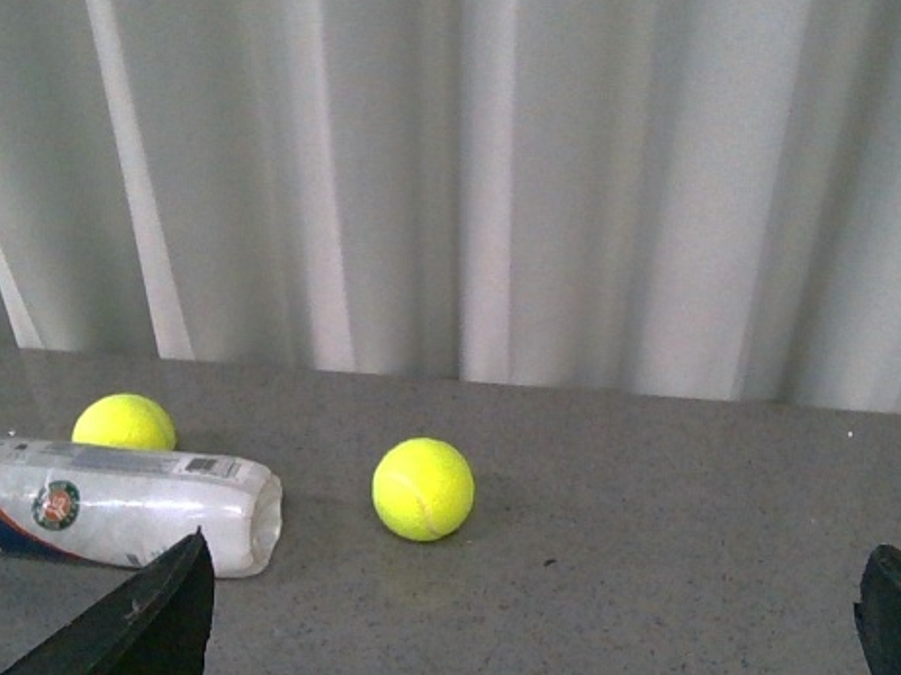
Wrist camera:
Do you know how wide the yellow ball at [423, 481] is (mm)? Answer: Roughly 67 millimeters.
